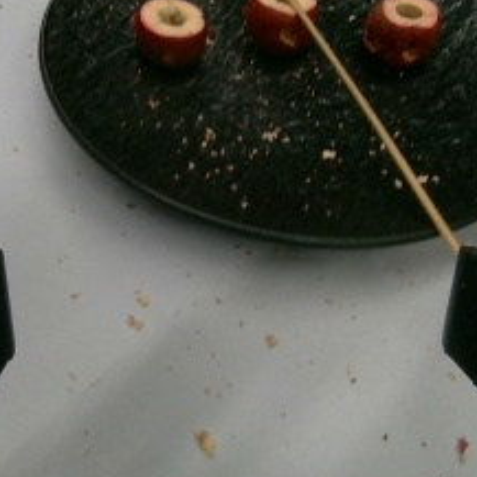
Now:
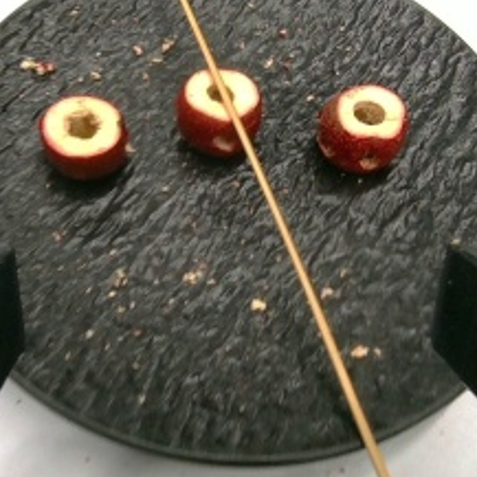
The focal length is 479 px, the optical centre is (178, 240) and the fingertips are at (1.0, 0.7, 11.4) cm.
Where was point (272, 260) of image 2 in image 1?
[336, 127]
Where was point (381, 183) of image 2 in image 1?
[419, 75]
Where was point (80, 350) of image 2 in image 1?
[185, 175]
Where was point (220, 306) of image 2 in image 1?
[297, 155]
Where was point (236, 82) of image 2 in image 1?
out of view
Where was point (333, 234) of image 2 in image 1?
[384, 110]
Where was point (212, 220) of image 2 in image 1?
[280, 100]
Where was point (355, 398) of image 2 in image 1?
[424, 199]
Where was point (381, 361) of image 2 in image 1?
[440, 184]
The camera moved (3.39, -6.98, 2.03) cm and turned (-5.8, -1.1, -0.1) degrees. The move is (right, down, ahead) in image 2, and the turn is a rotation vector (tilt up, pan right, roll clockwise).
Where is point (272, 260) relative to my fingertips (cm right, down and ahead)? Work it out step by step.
In image 1: (336, 127)
Lens distortion: small
Without the rotation = (336, 127) rotated by (5.8, 1.1, 0.1) degrees = (351, 74)
Shift in y = 74 - 260 = -186 px
Pixels from centre = 74 - 240 = -166 px
Depth = (focal length * move down - pixels from centre * move ahead) / shift = (479 * (-6.98) - (-166) * 2.03) / (-186) = (-3343.42 - (-336.98)) / (-186) = -3006.44 / (-186) = 16.2 cm
Right of the camera = (x - centre x) * depth / focal length = (272 - 178) * 16.2 / 479 = 3.2 cm
Down from the camera = (y - centre y) * depth / focal length = (260 - 240) * 16.2 / 479 = 0.7 cm
From the fingertips = (right, down, depth) - fingertips = (3.2, 0.7, 16.2) - (1.0, 0.7, 11.4) = (2.2, 0.0, 4.8) cm
Would closing now pinch that exact spot? no
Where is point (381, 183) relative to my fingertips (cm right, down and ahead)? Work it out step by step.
In image 1: (419, 75)
Lens distortion: small
Without the rotation = (419, 75) rotated by (5.8, 1.1, 0.1) degrees = (441, 17)
Shift in y = 17 - 183 = -166 px
Pixels from centre = 17 - 240 = -223 px
Depth = (focal length * move down - pixels from centre * move ahead) / shift = (479 * (-6.98) - (-223) * 2.03) / (-166) = (-3343.42 - (-452.69)) / (-166) = -2890.73 / (-166) = 17.4 cm
Right of the camera = (x - centre x) * depth / focal length = (381 - 178) * 17.4 / 479 = 7.4 cm
Down from the camera = (y - centre y) * depth / focal length = (183 - 240) * 17.4 / 479 = -2.1 cm
From the fingertips = (right, down, depth) - fingertips = (7.4, -2.1, 17.4) - (1.0, 0.7, 11.4) = (6.4, -2.8, 6.0) cm
Would closing now pinch that exact spot? no
